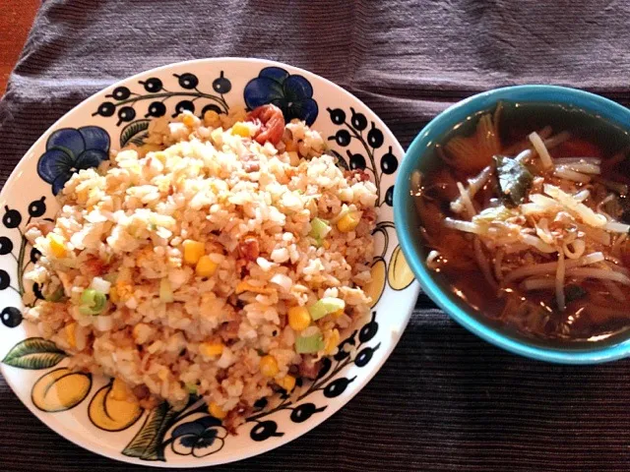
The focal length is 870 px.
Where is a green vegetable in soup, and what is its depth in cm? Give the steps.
Position in the image: (512, 180)
Opposite edges: (504, 155), (519, 204)
Size in pixels = √((519 − 504)² + (204 − 155)²) = 51 px
Actual size ≈ 3.0 cm
Distance = focal length × actual size ÷ size in pixels = 870 × 3.0 ÷ 51 = 51.2 cm
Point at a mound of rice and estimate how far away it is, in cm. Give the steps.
Position in the image: (205, 262)
Opposite edges: (28, 312), (373, 214)
Size in pixels = √((373 − 28)² + (312 − 214)²) = 359 px
Actual size ≈ 21.6 cm
Distance = focal length × actual size ÷ size in pixels = 870 × 21.6 ÷ 359 = 52.3 cm
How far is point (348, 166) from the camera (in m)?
0.592
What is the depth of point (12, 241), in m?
0.549
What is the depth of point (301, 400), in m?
0.514
